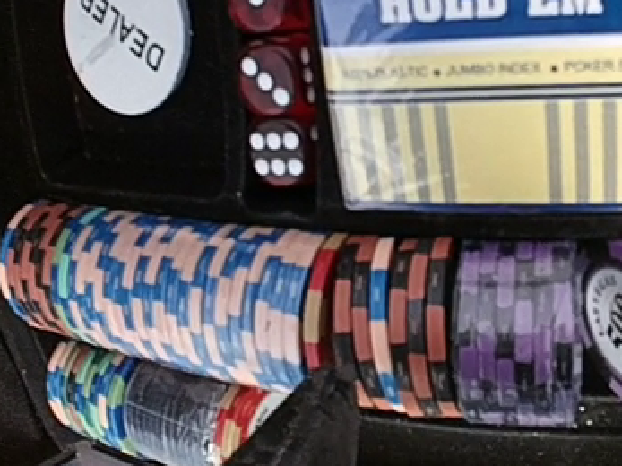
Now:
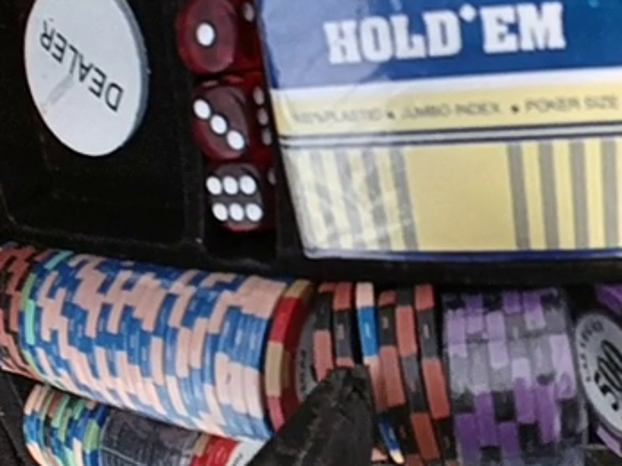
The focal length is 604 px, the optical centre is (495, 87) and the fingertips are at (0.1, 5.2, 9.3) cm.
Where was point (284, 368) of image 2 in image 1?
[322, 315]
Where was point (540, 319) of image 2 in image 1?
[548, 268]
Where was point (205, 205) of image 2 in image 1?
[246, 160]
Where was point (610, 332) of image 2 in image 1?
out of view
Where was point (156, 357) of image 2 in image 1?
[195, 307]
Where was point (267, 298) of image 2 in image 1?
[307, 249]
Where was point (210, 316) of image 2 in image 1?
[250, 266]
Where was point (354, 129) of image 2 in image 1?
[401, 86]
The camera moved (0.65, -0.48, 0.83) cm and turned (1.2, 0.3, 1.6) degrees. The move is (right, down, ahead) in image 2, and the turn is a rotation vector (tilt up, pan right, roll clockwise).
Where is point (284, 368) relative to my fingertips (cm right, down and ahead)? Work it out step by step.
Match in image 1: (322, 315)
Lens distortion: too large to triangulate
Depth ≈ 9.9 cm
Right of the camera ≈ -3.9 cm
Down from the camera ≈ 5.2 cm
From the fingertips = (right, down, depth) - fingertips = (-3.9, 5.2, 9.9) - (0.1, 5.2, 9.3) = (-4.0, 0.0, 0.6) cm
Would the fingertips close on that exact spot? maybe
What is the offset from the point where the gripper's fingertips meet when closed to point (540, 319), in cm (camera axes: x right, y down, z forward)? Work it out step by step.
Match in image 1: (548, 268)
Lens distortion: too large to triangulate
Depth ≈ 9.8 cm
Right of the camera ≈ 0.8 cm
Down from the camera ≈ 4.0 cm
From the fingertips = (right, down, depth) - fingertips = (0.8, 4.0, 9.8) - (0.1, 5.2, 9.3) = (0.7, -1.2, 0.5) cm
Would the fingertips close on that exact spot? maybe
